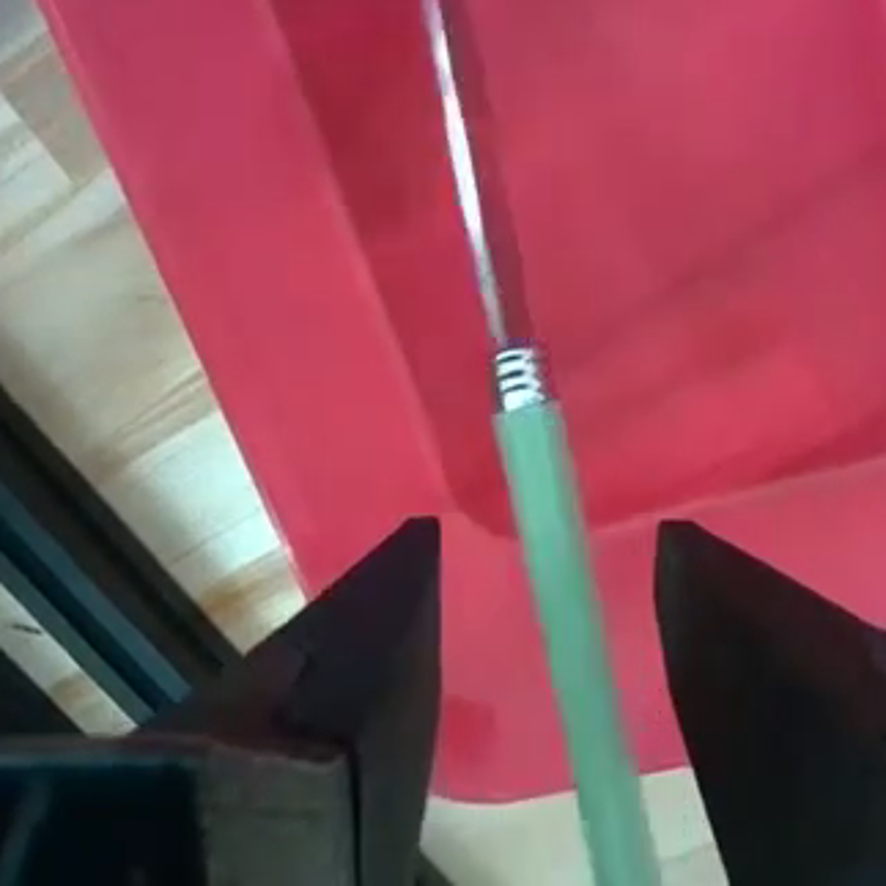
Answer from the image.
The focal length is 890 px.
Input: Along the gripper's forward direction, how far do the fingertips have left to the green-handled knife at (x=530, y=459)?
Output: 18 millimeters
